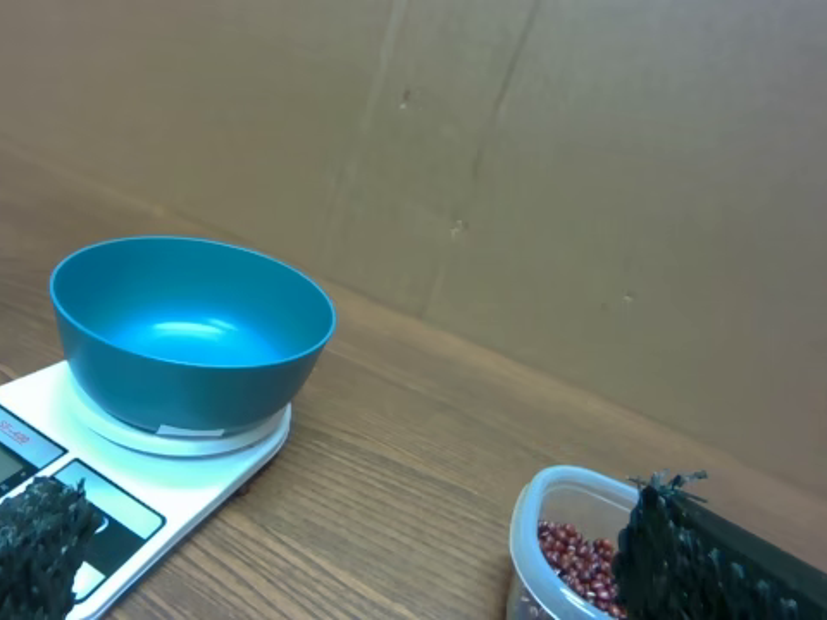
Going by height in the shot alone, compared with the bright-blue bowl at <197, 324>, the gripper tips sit lower.
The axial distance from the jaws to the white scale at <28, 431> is 18.2 cm.
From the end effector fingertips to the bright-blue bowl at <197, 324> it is 34.1 cm.
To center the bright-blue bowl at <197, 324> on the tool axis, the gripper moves 12.4 cm to the left and 11.2 cm down.
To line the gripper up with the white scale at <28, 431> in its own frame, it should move 18.9 cm to the left and 12.2 cm down.
